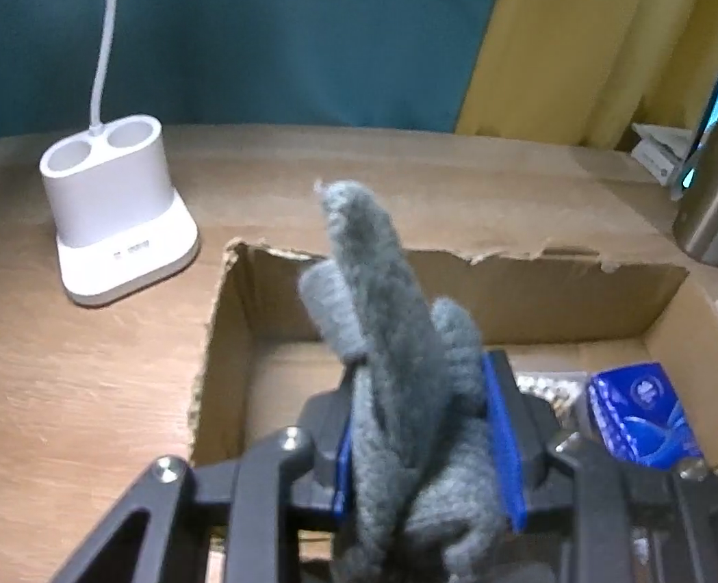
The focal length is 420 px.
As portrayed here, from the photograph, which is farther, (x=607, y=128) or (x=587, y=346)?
(x=607, y=128)

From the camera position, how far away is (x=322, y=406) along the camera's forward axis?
94 millimetres

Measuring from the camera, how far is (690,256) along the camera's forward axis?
315 mm

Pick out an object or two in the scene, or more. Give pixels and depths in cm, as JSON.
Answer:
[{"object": "cardboard box", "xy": [497, 287], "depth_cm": 20.1}]

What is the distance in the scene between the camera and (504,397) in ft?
0.304

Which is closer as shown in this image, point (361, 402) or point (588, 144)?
point (361, 402)

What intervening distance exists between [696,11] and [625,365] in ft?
1.619

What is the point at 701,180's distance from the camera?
28.1cm

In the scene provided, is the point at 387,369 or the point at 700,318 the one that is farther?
the point at 700,318

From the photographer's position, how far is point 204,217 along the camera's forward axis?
29.7cm

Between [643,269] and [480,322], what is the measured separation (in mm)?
100

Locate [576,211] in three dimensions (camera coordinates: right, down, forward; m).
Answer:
(0.202, -0.073, 0.349)

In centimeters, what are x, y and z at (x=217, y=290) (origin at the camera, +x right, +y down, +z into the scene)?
(-5.7, 0.0, 16.0)

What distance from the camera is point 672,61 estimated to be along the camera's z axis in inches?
15.21

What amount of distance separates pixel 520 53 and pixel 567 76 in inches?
2.56

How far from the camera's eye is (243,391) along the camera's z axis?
195mm

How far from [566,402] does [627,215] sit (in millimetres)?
279

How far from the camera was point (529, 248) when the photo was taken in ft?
1.005
